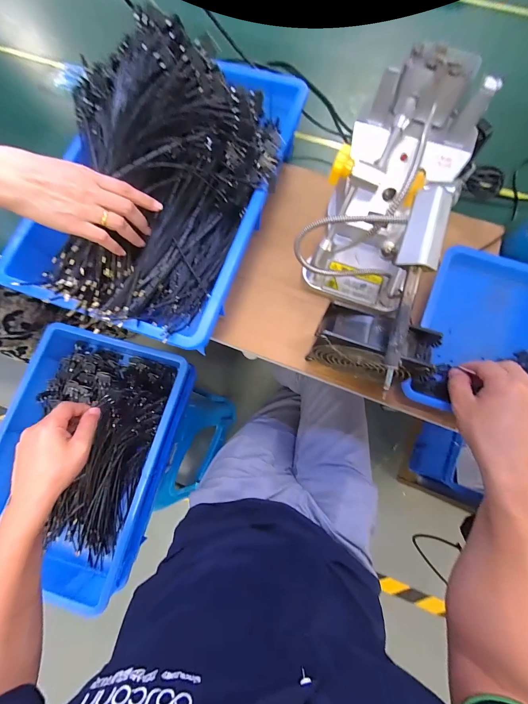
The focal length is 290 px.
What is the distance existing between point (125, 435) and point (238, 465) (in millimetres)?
213

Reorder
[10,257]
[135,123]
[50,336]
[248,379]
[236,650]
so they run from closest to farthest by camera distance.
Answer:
[236,650]
[135,123]
[10,257]
[50,336]
[248,379]

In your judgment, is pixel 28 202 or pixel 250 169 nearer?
pixel 28 202

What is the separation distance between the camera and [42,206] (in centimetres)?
28.5

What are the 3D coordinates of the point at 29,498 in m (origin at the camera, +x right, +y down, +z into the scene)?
(-0.267, 0.168, 0.331)

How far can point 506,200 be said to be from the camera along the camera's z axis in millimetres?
466

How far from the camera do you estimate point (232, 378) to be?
1.172 m

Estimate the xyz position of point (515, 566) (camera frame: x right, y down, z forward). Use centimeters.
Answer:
(23.7, 20.2, 27.3)

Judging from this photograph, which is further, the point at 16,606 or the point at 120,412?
the point at 120,412

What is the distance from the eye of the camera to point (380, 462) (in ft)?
3.554

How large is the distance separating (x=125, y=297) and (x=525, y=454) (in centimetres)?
46.1

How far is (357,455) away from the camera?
0.525 metres

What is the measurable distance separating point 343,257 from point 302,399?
35.2cm

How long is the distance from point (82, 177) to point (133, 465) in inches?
19.63

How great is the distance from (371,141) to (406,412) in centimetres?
35.2

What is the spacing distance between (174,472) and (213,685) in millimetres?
564

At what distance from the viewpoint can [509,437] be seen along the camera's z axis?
0.930ft

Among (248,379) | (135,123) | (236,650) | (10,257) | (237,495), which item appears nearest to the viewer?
(236,650)

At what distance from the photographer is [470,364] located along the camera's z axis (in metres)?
0.353

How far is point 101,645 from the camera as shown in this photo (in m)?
0.391

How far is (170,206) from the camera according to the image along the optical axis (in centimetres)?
38.6

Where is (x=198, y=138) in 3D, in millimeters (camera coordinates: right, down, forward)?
(-81, -262, 356)

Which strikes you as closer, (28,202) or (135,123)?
(28,202)
